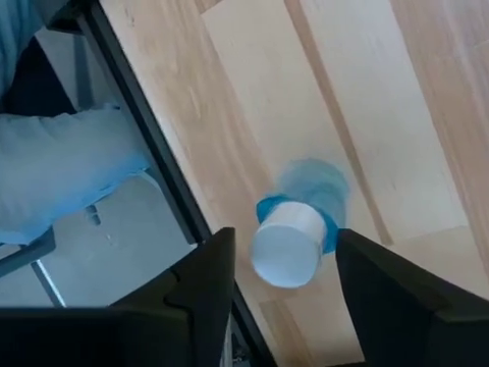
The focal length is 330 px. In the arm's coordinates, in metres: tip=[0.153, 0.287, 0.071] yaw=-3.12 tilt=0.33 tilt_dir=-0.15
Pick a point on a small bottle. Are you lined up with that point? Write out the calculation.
Small bottle: at (294, 233)
Where the gripper would land: (286, 240)
Error right in the picture ≈ 0.003 m
Error up in the picture ≈ 0.005 m
Picture right, in the arm's axes = (cos(yaw), sin(yaw)) = (cos(-3.12), sin(-3.12)) = (-1.000, -0.022)
Picture up, in the arm's axes = (-sin(yaw), cos(yaw)) = (0.022, -1.000)
Move = error right × picture right + error up × picture up = 0.003 × (-1.000, -0.022) + 0.005 × (0.022, -1.000) = (-0.003, -0.005) m
New position = tip + move = (0.153, 0.287) + (-0.003, -0.005) = (0.150, 0.282) m
Distance to move = √((-0.003)² + (-0.005)²) = 0.006 m
Lined up (within 0.02 m)? 0.006 < 0.02, so yes
